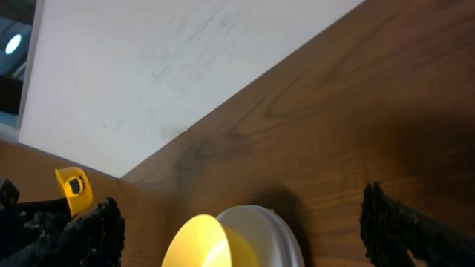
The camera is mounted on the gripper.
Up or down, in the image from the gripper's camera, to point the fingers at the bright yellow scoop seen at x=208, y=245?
Down.
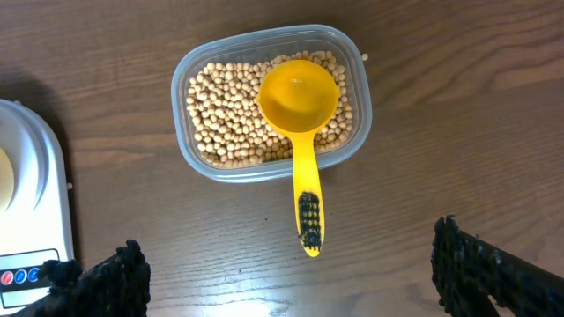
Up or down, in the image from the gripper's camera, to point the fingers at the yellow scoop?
Up.
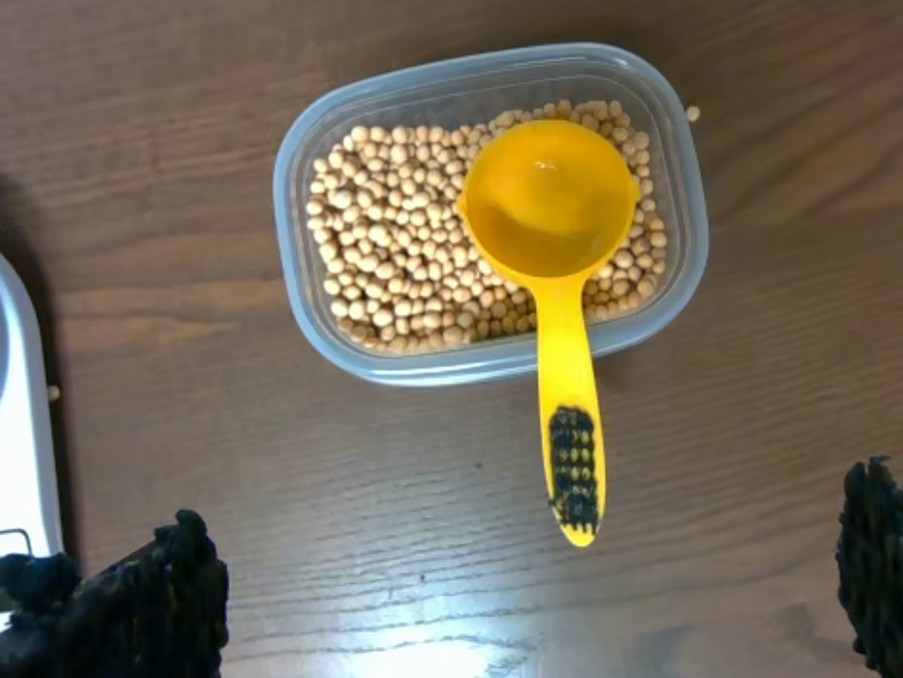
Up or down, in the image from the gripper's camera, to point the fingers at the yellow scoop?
Up.
